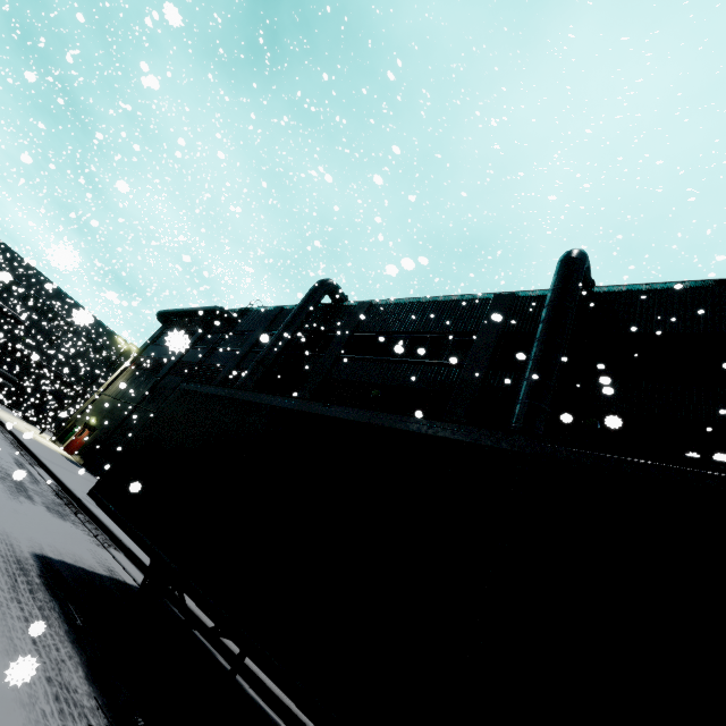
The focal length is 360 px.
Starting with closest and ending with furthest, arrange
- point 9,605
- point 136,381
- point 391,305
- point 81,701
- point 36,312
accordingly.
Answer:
point 81,701 → point 9,605 → point 391,305 → point 136,381 → point 36,312

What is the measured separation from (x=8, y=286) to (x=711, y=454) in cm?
6521

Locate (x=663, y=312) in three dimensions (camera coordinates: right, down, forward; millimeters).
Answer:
(10261, -1726, 12414)

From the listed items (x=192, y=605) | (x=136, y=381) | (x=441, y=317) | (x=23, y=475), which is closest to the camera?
(x=23, y=475)

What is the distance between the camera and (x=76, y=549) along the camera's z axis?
26.8 feet

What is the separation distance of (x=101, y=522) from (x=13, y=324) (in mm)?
50994

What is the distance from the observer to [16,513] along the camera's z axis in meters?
8.23

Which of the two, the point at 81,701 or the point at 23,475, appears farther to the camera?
the point at 23,475

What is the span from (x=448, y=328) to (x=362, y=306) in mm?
6090

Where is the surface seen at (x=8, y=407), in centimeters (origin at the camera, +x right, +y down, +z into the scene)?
(-4297, 543, 4400)

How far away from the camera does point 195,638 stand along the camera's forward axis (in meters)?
6.79

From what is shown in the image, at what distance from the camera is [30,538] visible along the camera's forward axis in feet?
23.7

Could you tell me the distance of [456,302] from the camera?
17.8 metres

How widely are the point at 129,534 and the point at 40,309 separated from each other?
58.1 meters

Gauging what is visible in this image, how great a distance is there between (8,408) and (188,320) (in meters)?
29.8

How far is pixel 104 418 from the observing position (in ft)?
91.0

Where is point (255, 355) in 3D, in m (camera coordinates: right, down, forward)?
(-6.93, -0.48, 23.47)

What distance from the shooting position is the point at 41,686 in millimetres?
3553

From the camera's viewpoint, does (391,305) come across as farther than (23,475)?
Yes

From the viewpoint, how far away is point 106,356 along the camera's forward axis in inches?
2116

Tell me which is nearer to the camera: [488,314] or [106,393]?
[488,314]

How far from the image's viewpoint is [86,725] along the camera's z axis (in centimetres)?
341

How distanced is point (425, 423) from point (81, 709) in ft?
14.7
